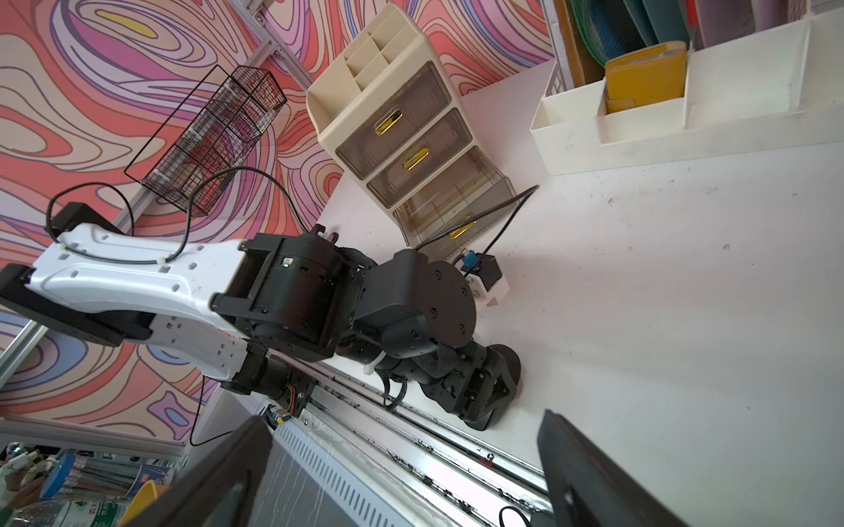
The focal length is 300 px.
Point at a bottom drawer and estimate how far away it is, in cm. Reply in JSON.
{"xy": [470, 187], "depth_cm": 55.9}
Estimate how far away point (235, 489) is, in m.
0.080
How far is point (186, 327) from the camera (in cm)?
43.0
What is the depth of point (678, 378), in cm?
28.1
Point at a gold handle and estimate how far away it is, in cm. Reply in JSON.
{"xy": [391, 119], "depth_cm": 45.9}
